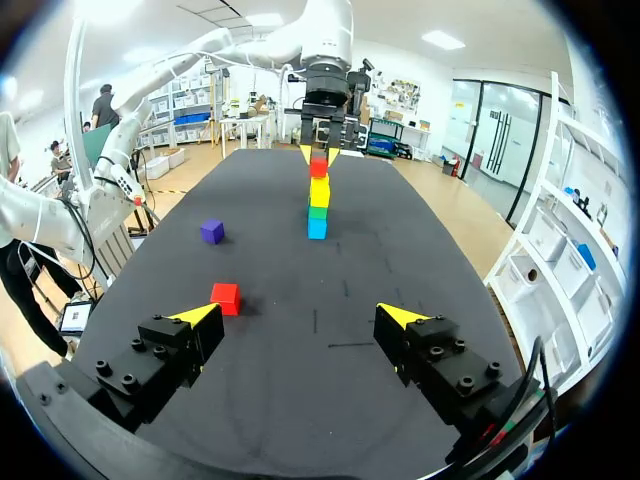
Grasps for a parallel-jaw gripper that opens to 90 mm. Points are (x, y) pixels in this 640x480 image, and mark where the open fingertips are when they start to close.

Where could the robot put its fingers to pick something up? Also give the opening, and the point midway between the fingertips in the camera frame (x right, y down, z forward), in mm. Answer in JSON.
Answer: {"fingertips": [[198, 230], [230, 241]], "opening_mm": 77, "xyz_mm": [-167, 4, 357]}

